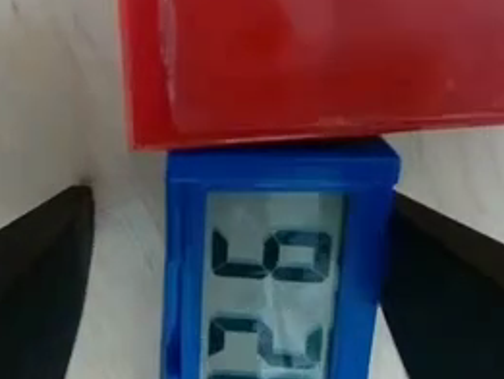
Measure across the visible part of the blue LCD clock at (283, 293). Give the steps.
Real span ≈ 3.3 cm
Edge pixels: (164, 291), (380, 295)
Span in pixels = √((380 - 164)² + (295 - 291)²) = 216 px
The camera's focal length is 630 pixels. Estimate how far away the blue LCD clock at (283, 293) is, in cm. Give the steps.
Distance from the camera = focal length × real span / span in pixels = 630 × 3.3 / 216 = 9.6 cm
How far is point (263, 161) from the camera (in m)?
0.087
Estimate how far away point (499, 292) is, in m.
0.070
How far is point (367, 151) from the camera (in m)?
0.088
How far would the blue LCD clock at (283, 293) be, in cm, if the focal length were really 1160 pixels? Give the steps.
Distance from the camera = focal length × real span / span in pixels = 1160 × 3.3 / 216 = 17.7 cm
